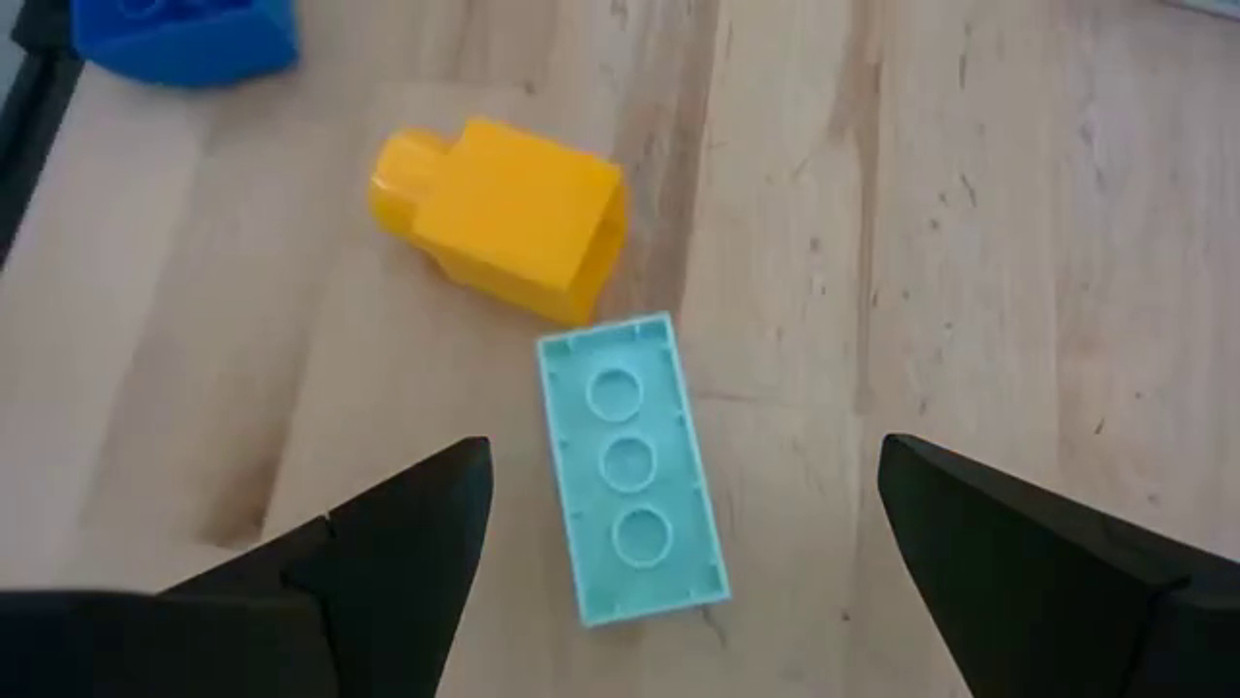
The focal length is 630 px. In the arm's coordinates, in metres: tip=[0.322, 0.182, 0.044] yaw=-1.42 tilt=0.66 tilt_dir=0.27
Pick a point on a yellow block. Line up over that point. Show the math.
Yellow block: at (508, 220)
Where the gripper would land: (682, 472)
Gap right in the picture: about -0.035 m
Gap up in the picture: about 0.050 m
Picture right, in the arm's axes = (cos(yaw), sin(yaw)) = (cos(-1.42), sin(-1.42)) = (0.150, -0.989)
Picture up, in the arm's axes = (-sin(yaw), cos(yaw)) = (0.989, 0.150)
Move = gap right * picture right + gap up * picture up = -0.035 * (0.150, -0.989) + 0.050 * (0.989, 0.150) = (0.044, 0.042) m
Target = tip + move = (0.322, 0.182) + (0.044, 0.042) = (0.366, 0.224) m
Length of the move = sqrt(0.044^2 + 0.042^2) = 0.061 m
Lined up to begin with (within 0.02 m)? 0.061 >= 0.02, so no
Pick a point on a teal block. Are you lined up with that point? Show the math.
Teal block: at (630, 472)
Where the gripper would land: (682, 472)
Gap right in the picture: about -0.011 m
Gap up in the picture: about 0.001 m
Picture right, in the arm's axes = (cos(yaw), sin(yaw)) = (cos(-1.42), sin(-1.42)) = (0.150, -0.989)
Picture up, in the arm's axes = (-sin(yaw), cos(yaw)) = (0.989, 0.150)
Move = gap right * picture right + gap up * picture up = -0.011 * (0.150, -0.989) + 0.001 * (0.989, 0.150) = (-0.001, 0.011) m
Target = tip + move = (0.322, 0.182) + (-0.001, 0.011) = (0.321, 0.193) m
Length of the move = sqrt((-0.001)^2 + 0.011^2) = 0.011 m
Lined up (within 0.02 m)? 0.011 < 0.02, so yes
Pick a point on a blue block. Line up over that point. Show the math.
Blue block: at (185, 39)
Where the gripper would land: (682, 472)
Gap right in the picture: about -0.125 m
Gap up in the picture: about 0.109 m
Picture right, in the arm's axes = (cos(yaw), sin(yaw)) = (cos(-1.42), sin(-1.42)) = (0.150, -0.989)
Picture up, in the arm's axes = (-sin(yaw), cos(yaw)) = (0.989, 0.150)
Move = gap right * picture right + gap up * picture up = -0.125 * (0.150, -0.989) + 0.109 * (0.989, 0.150) = (0.089, 0.140) m
Target = tip + move = (0.322, 0.182) + (0.089, 0.140) = (0.411, 0.322) m
Length of the move = sqrt(0.089^2 + 0.140^2) = 0.166 m
Lined up to begin with (within 0.02 m)? 0.166 >= 0.02, so no
